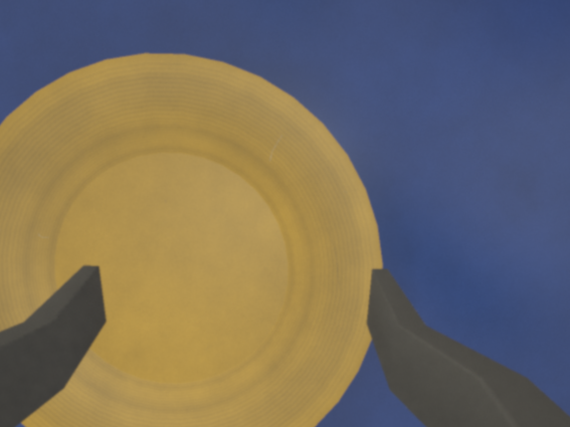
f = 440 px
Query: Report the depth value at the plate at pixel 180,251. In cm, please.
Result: About 21.3 centimeters.
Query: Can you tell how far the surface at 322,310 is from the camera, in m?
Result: About 0.208 meters.
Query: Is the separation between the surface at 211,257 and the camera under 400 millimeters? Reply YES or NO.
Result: YES.
